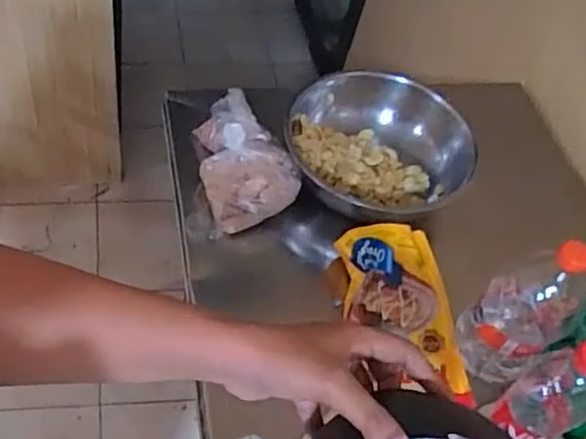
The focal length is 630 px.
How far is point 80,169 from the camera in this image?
176.5 cm

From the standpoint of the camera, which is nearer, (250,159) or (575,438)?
(575,438)

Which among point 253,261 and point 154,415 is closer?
point 253,261

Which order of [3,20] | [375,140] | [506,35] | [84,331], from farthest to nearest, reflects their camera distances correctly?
[506,35] → [3,20] → [375,140] → [84,331]

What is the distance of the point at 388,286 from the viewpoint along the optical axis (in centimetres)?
82.6

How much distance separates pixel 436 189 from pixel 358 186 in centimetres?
10.6

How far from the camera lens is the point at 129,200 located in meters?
1.81

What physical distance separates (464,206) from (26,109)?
1095mm

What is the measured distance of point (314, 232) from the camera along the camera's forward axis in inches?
36.78

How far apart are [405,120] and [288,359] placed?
0.68 meters

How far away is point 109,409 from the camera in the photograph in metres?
1.37

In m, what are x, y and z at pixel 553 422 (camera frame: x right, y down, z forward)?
(0.231, 0.188, 0.618)

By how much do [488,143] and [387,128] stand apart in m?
0.24

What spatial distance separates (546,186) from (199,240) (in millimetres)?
561

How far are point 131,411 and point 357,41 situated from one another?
147.3 centimetres

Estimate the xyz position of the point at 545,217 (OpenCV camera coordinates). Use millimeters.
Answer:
(380, 1, 1071)

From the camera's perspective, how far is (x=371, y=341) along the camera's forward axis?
42.2 centimetres

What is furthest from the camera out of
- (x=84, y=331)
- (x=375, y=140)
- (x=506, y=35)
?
(x=506, y=35)

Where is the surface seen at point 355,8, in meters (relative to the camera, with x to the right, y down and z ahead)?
(0.194, -0.716, 2.302)

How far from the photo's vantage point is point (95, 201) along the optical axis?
180.8cm

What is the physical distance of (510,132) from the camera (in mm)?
1159

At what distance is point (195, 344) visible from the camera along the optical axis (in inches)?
14.87

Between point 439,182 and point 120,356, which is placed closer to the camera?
point 120,356
